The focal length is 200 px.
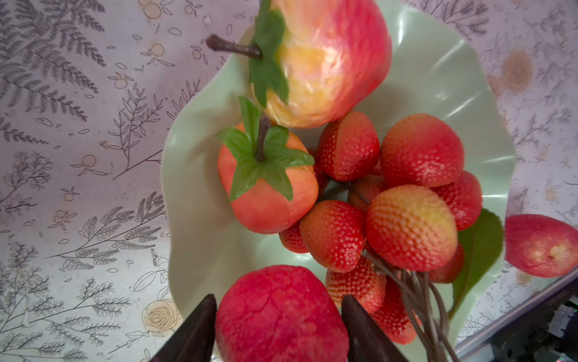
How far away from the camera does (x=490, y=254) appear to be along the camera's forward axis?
112 mm

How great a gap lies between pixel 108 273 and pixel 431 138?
0.221m

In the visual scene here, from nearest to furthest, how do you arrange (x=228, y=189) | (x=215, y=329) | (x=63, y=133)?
(x=215, y=329), (x=228, y=189), (x=63, y=133)

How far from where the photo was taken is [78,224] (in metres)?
0.141

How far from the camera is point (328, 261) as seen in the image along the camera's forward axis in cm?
10.7

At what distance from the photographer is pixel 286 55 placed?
0.237 ft

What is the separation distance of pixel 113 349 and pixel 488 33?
41.6 cm

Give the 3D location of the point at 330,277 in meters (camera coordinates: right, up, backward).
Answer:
(0.029, -0.052, -0.124)

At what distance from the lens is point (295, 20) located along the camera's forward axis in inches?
2.70

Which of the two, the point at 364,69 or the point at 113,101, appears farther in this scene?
the point at 113,101

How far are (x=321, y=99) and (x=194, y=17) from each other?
12.8cm

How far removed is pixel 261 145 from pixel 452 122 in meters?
0.140

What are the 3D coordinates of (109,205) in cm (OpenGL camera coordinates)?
(-12.3, -1.2, -14.4)

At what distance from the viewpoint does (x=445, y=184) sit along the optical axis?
0.359 ft

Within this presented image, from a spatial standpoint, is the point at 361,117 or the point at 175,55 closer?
the point at 361,117

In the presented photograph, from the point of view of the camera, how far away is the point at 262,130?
0.087m

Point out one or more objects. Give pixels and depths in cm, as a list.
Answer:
- pale green fruit bowl (200, 219): 11.1 cm
- round red apple-like fruit (281, 316): 7.0 cm

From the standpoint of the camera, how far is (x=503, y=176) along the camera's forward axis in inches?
5.33
